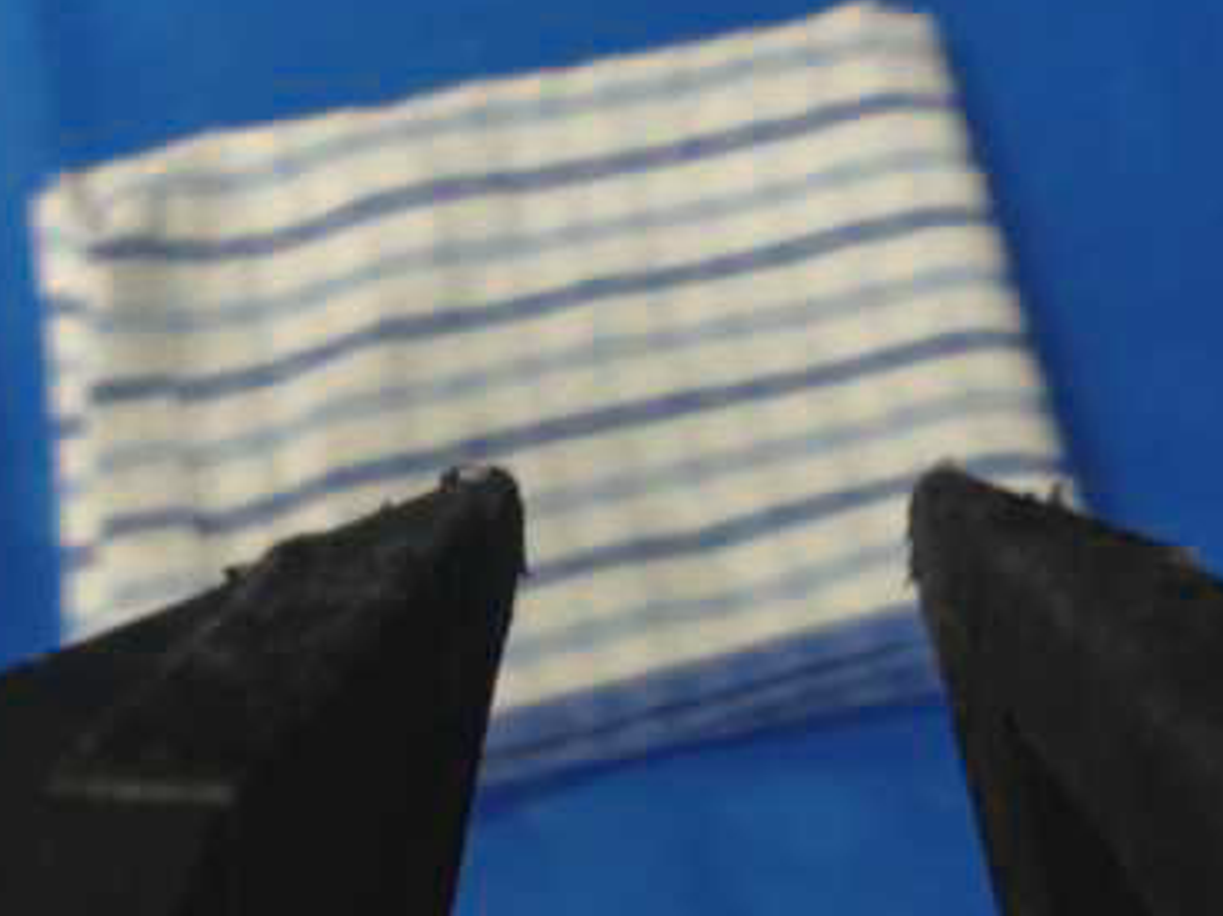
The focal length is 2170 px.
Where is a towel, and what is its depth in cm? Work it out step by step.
Location: (688, 284)
Endpoints: (62, 516), (1020, 323)
Size in pixels = √((1020 − 62)² + (516 − 323)²) = 977 px
Real size ≈ 18.2 cm
Distance from the camera = focal length × real size / size in pixels = 2170 × 18.2 / 977 = 40.4 cm
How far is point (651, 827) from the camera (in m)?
0.379
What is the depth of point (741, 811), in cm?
38.0
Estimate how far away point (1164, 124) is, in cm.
43.4
